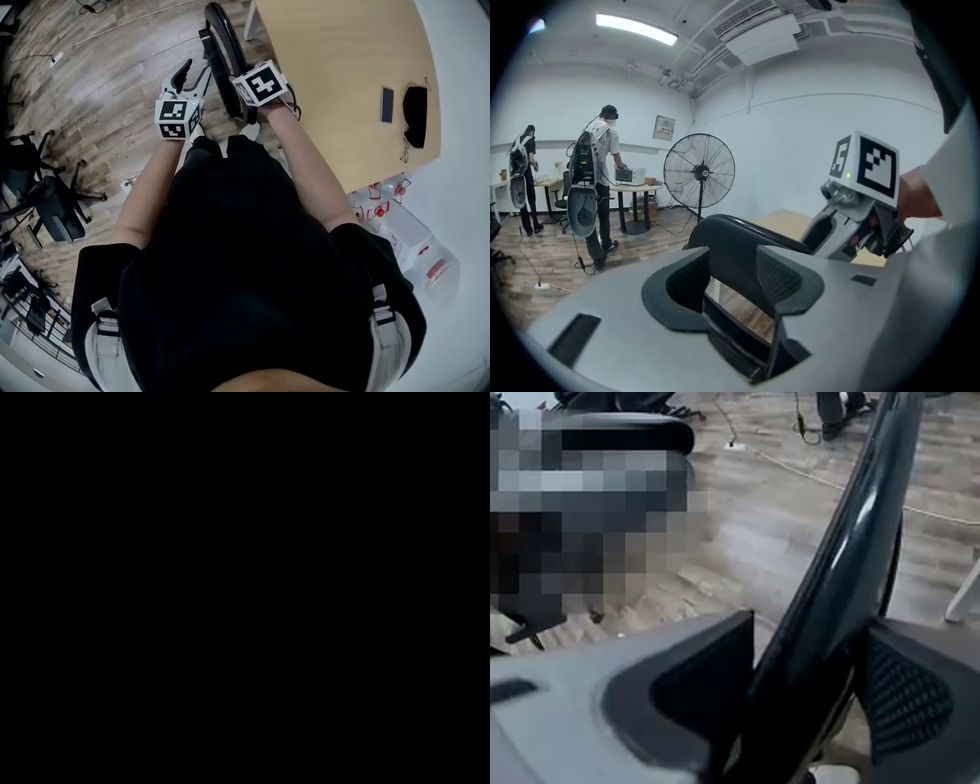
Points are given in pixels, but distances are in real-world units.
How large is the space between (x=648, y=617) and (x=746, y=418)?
1768 millimetres

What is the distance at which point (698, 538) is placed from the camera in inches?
62.16

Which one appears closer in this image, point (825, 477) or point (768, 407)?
point (825, 477)

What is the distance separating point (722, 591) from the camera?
1.36m

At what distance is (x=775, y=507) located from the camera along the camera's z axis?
1411mm

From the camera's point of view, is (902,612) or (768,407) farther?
(768,407)

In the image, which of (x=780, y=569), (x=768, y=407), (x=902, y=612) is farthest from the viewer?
(x=768, y=407)

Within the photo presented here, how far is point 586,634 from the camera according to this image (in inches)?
66.25

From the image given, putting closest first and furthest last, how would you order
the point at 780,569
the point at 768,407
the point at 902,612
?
the point at 902,612 → the point at 780,569 → the point at 768,407

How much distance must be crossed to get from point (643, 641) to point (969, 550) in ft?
4.14

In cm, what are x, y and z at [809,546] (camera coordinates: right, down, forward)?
(35.6, -18.9, 122.0)

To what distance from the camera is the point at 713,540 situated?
4.969ft

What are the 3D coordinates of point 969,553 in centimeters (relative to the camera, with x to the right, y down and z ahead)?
(98.2, -7.0, 83.1)

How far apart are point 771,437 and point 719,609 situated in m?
1.31

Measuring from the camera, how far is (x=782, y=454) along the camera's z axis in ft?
5.12

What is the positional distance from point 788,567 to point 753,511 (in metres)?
0.45

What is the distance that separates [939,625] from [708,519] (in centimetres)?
135.9

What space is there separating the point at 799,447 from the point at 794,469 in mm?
227

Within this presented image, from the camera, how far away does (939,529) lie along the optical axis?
3.025 feet

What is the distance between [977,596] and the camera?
57.0cm

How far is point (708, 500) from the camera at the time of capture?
168.3 centimetres

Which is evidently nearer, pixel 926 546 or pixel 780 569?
pixel 926 546

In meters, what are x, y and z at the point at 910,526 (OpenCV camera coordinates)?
(0.805, -0.241, 0.998)
